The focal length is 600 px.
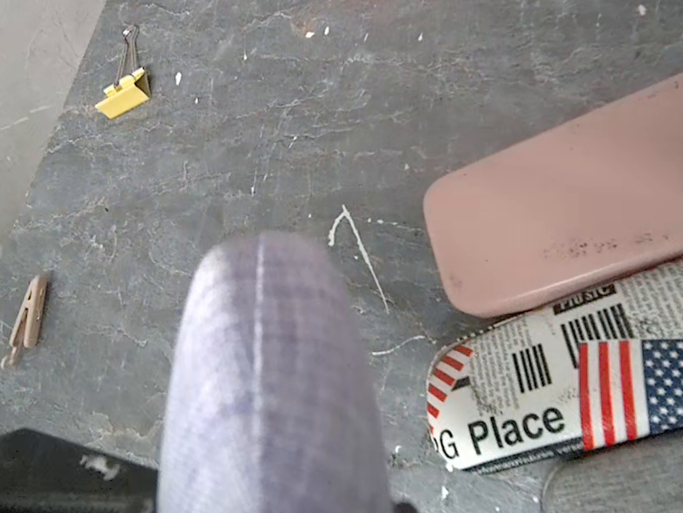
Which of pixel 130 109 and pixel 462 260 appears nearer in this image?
pixel 462 260

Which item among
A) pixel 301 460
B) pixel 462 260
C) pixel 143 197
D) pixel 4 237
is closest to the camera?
pixel 301 460

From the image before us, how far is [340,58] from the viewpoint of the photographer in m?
0.401

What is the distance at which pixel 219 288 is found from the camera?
0.086 metres

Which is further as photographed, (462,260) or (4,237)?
(4,237)

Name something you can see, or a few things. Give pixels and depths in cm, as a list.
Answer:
- yellow binder clip (126, 96): 49.2 cm
- tan clothes peg (29, 319): 50.6 cm
- pink case (611, 199): 27.9 cm
- flag-print case (636, 364): 26.1 cm

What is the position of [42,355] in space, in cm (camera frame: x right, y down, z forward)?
(-26.3, 7.9, 50.6)

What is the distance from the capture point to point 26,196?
22.17 inches

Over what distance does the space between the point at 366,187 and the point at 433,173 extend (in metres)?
0.044

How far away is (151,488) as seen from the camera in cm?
13.3

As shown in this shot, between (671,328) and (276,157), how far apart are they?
0.253 m

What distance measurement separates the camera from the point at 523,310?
0.303 m

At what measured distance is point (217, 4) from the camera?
0.472m

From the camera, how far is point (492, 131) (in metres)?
0.342

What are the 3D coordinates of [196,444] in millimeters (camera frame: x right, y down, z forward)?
(-19, 22, 77)

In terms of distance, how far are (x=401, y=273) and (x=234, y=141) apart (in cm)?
16.5

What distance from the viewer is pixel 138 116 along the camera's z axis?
49.8cm

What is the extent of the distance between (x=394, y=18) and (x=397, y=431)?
23.7 centimetres
